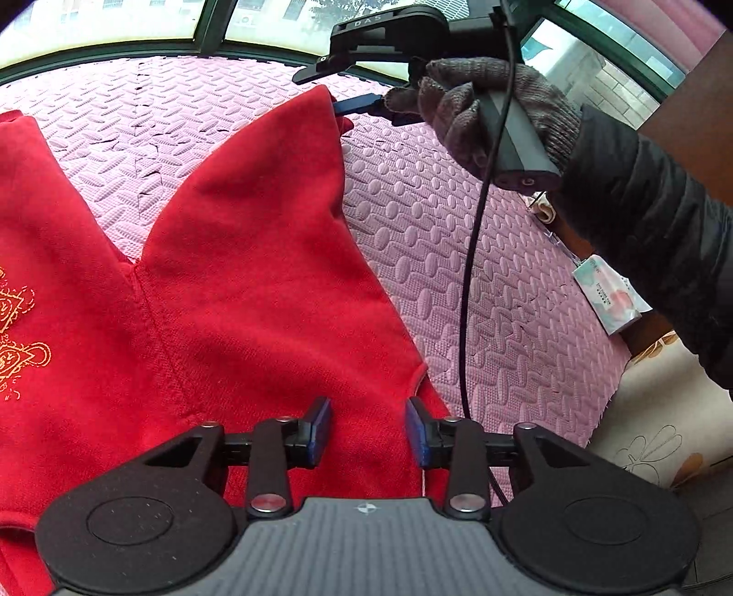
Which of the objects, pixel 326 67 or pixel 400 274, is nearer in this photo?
pixel 326 67

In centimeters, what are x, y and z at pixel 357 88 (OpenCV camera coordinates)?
(-2.1, -43.7, 52.6)

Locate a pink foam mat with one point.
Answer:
(458, 274)

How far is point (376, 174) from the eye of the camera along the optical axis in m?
0.362

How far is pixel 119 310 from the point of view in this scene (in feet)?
0.420

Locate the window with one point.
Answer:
(151, 23)

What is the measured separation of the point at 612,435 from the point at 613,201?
0.397 metres

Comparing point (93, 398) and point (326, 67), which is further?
point (326, 67)

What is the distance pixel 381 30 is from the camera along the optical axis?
18.0 centimetres

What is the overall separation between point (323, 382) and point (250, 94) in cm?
40.4

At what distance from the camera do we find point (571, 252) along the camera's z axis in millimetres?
517

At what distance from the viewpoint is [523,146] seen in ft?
0.541

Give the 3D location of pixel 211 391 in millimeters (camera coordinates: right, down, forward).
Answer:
(-71, 31, 141)

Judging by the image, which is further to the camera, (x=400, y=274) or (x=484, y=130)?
(x=400, y=274)

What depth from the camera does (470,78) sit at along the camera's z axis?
17.0 centimetres

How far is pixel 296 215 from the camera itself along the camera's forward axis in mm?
223

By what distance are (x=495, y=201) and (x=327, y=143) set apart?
0.326m

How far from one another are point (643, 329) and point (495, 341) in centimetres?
36.5

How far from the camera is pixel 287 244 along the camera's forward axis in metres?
0.209
